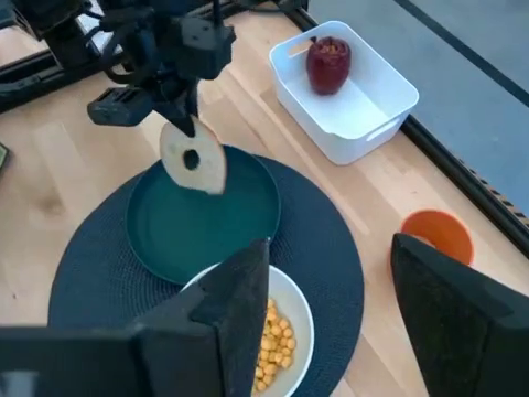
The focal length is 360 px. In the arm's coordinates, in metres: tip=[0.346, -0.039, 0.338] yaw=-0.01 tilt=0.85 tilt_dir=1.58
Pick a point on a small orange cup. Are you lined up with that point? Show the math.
Small orange cup: at (431, 225)
Spot straight below the gripper: (309, 347)
Offset right in the image ≈ 0.144 m
Offset up in the image ≈ 0.129 m
Image right, in the arm's axes = (cos(yaw), sin(yaw)) = (cos(-0.01), sin(-0.01)) = (1.000, -0.010)
Image up, in the arm's axes = (-sin(yaw), cos(yaw)) = (0.010, 1.000)
Move = offset right × image right + offset up × image up = 0.144 × (1.000, -0.010) + 0.129 × (0.010, 1.000) = (0.145, 0.128) m
Goal = tip + move = (0.346, -0.039) + (0.145, 0.128) = (0.491, 0.089) m
Length of the move = √(0.145² + 0.128²) = 0.193 m
Lined up (within 0.02 m)? 0.193 ≥ 0.02, so no
